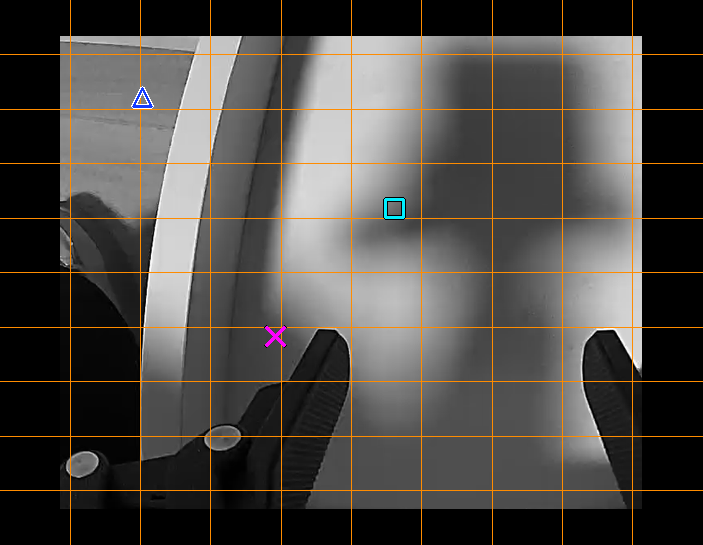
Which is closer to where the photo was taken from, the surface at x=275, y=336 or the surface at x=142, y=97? Closer: the surface at x=275, y=336
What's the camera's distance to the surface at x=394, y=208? Roughly 246 millimetres.
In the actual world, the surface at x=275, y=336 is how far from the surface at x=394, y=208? I get 87 millimetres.
